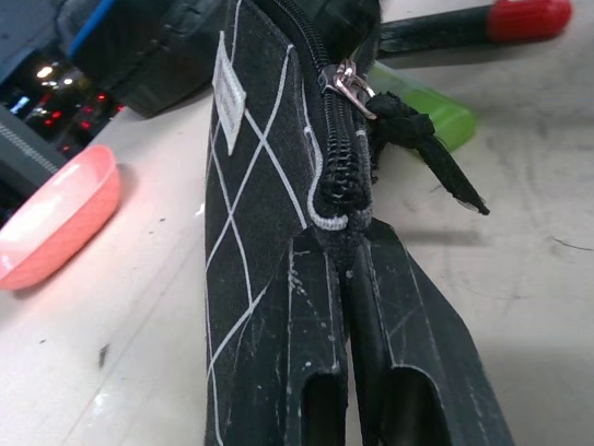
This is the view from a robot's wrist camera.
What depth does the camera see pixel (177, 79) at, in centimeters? Roughly 42.4 centimeters.
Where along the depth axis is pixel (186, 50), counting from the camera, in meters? It's about 0.393 meters away.
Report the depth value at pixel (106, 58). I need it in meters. 0.431 meters from the camera.
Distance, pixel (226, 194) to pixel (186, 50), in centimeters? My estimate is 27.6 centimeters.
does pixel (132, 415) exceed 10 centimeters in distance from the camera Yep.
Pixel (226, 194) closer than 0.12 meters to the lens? Nope.
